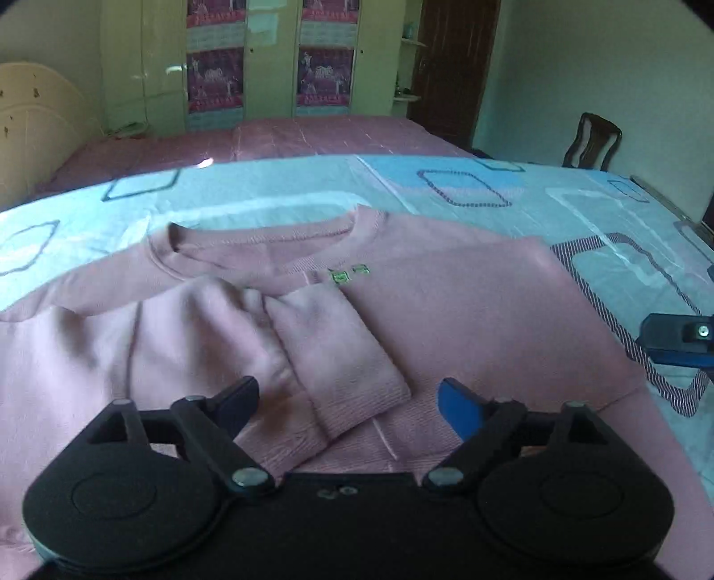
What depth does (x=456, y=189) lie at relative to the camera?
16.17 inches

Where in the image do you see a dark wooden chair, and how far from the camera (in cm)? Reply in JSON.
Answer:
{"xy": [591, 141], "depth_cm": 182.3}

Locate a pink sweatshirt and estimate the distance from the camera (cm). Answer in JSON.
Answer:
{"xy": [469, 312], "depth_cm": 22.1}

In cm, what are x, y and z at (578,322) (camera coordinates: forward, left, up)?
(23.0, -18.8, -1.5)

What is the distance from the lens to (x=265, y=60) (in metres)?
1.75

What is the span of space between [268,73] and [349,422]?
7.851 feet

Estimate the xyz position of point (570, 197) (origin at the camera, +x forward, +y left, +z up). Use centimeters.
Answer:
(46.4, -37.9, 18.4)

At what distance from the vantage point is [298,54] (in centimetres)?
179.4

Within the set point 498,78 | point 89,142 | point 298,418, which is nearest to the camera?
point 298,418

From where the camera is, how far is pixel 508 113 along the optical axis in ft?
8.68

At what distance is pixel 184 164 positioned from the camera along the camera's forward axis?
1.18 metres

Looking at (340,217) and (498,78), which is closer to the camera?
(340,217)

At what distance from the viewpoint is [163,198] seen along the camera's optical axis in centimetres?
32.9

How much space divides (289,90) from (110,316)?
7.661ft

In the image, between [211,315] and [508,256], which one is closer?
[211,315]

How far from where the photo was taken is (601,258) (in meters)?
0.34

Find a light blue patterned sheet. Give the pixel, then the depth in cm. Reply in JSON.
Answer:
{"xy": [277, 188], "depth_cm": 35.7}

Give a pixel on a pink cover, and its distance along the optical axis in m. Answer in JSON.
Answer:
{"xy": [277, 138], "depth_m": 1.259}

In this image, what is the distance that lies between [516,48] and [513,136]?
3.136 ft

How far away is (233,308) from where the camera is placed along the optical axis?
0.642 feet

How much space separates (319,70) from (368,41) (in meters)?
0.43
